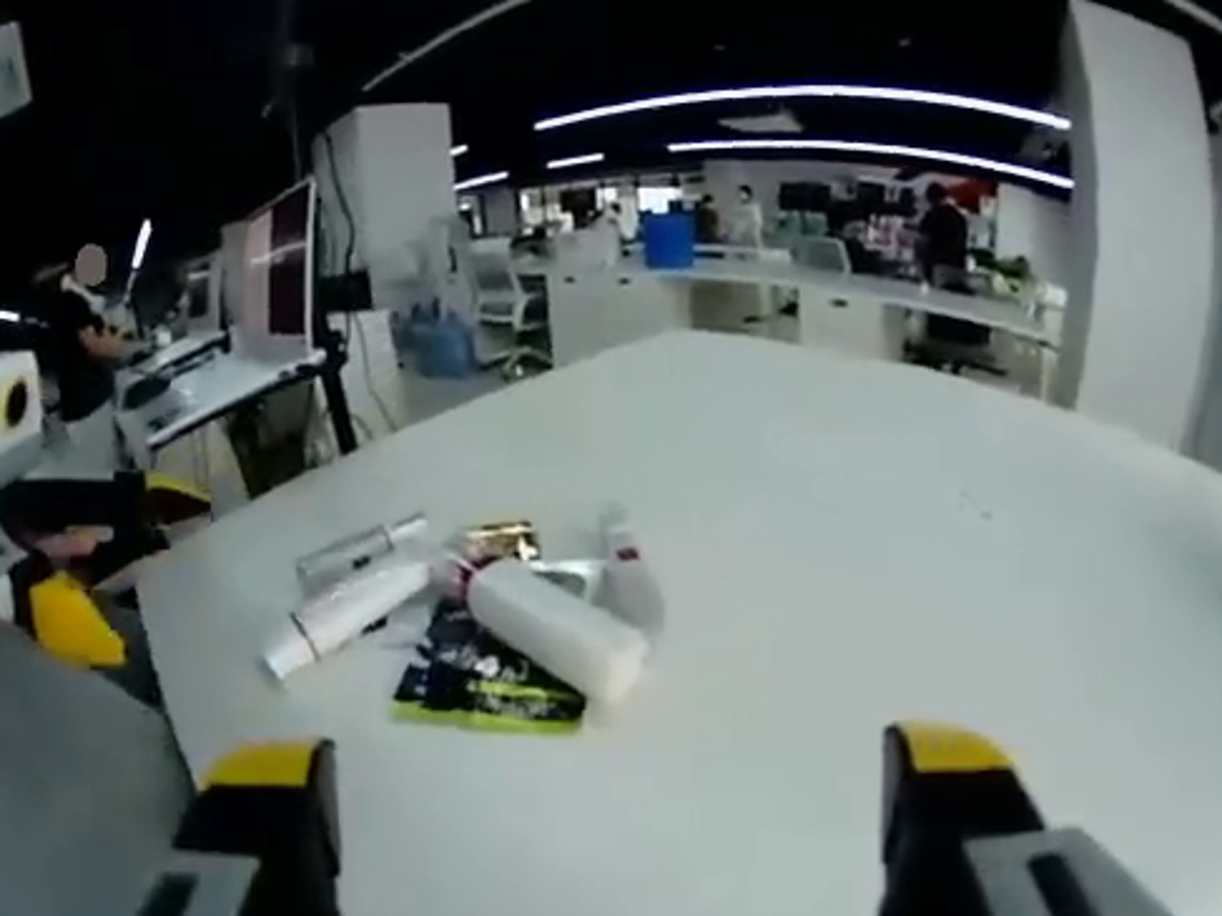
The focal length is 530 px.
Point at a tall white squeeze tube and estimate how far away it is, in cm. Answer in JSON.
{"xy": [593, 648], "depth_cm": 27.9}
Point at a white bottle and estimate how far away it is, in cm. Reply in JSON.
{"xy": [329, 621], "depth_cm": 31.4}
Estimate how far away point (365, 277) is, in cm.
390.5
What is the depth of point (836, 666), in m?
0.292
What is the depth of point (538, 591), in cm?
31.5
